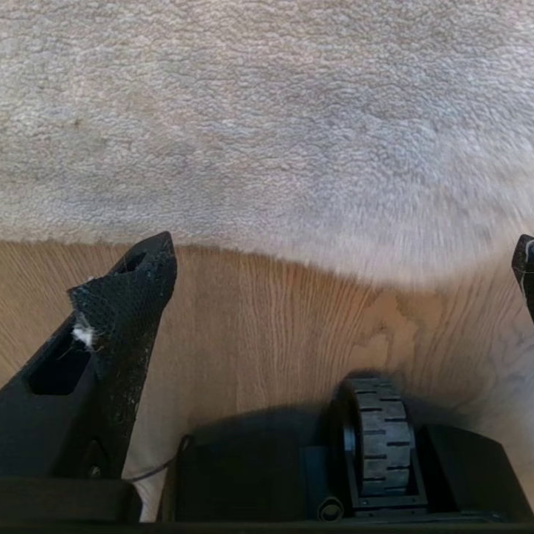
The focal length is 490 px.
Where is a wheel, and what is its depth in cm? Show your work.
Position in the image: (379, 431)
Opposite edges: (373, 377), (382, 494)
Size in pixels = sqrt((382 - 373)^2 + (494 - 377)^2) = 117 px
Physical size: about 12.8 cm
Distance = focal length * physical size / size in pixels = 490 * 12.8 / 117 = 53.6 cm
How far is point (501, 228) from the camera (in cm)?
44.7
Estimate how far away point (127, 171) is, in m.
0.356
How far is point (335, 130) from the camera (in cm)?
34.7
